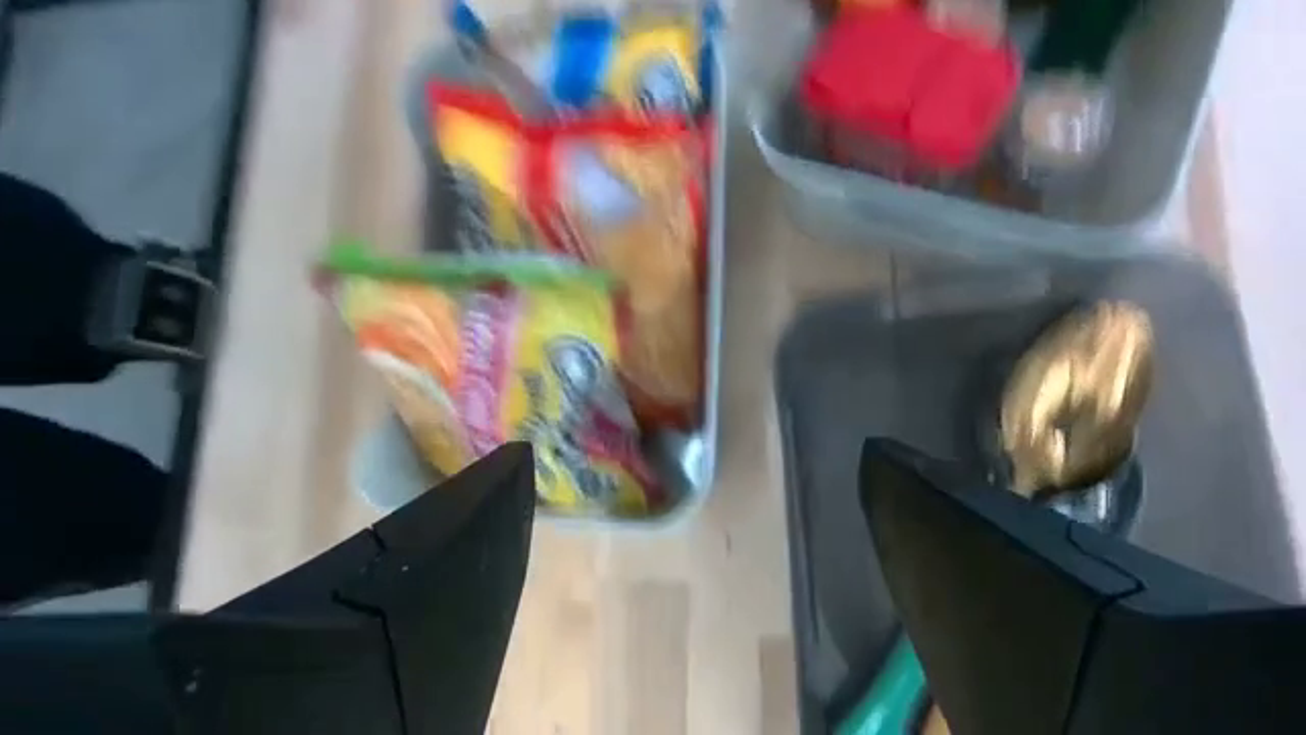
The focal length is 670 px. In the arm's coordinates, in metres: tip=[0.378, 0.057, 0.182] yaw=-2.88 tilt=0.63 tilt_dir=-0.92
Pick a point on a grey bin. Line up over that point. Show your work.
Grey bin: pixel (1221, 388)
Spot straight below the gripper: (791, 497)
Error right in the image ≈ 0.170 m
Error up in the image ≈ 0.042 m
Image right, in the arm's axes = (cos(yaw), sin(yaw)) = (cos(-2.88), sin(-2.88)) = (-0.966, -0.259)
Image up, in the arm's axes = (-sin(yaw), cos(yaw)) = (0.259, -0.966)
Move = error right · image right + error up · image up = 0.170 · (-0.966, -0.259) + 0.042 · (0.259, -0.966) = (-0.153, -0.085) m
Target = tip + move = (0.378, 0.057) + (-0.153, -0.085) = (0.225, -0.028) m
Length of the move = √((-0.153)² + (-0.085)²) = 0.175 m
Lined up before the move (within 0.02 m)? 0.175 ≥ 0.02, so no
